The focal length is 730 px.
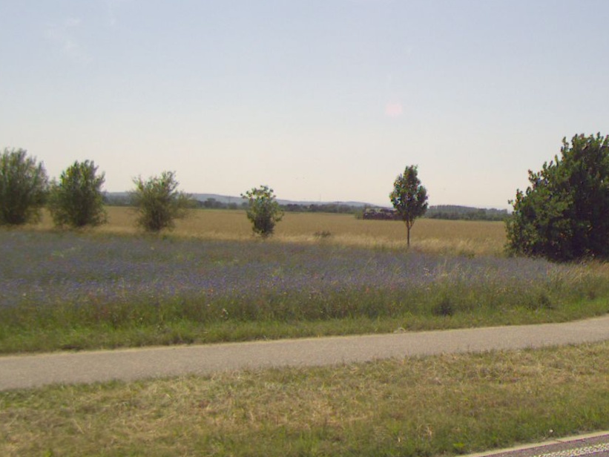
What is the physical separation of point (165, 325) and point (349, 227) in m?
42.3

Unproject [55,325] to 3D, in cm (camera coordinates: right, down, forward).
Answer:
(-345, 132, 1087)

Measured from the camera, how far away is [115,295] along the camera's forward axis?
39.5ft

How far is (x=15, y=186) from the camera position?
5833 centimetres

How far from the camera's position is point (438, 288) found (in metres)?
14.1

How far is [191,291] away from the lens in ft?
39.9

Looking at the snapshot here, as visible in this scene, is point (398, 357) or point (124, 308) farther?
point (124, 308)

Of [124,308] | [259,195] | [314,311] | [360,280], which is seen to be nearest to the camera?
[124,308]

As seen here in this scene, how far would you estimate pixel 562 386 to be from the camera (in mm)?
6731

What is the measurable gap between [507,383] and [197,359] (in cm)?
362

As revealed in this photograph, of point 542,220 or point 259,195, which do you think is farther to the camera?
point 259,195

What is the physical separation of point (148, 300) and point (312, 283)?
2872 millimetres

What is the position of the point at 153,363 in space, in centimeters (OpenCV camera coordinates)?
(-170, 149, 871)

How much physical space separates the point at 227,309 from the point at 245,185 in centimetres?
3586

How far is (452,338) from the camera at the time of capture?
34.4 feet

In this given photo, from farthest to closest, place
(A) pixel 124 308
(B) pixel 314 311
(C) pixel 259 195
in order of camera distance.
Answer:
(C) pixel 259 195
(B) pixel 314 311
(A) pixel 124 308

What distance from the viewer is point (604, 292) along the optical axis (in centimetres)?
1635

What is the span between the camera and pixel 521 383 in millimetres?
7118

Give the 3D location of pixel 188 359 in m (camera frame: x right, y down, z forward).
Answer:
(-1.34, 1.50, 8.97)

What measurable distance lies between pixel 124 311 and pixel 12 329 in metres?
1.72

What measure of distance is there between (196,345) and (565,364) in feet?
16.2

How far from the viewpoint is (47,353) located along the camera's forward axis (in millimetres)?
9555

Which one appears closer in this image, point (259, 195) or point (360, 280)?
point (360, 280)
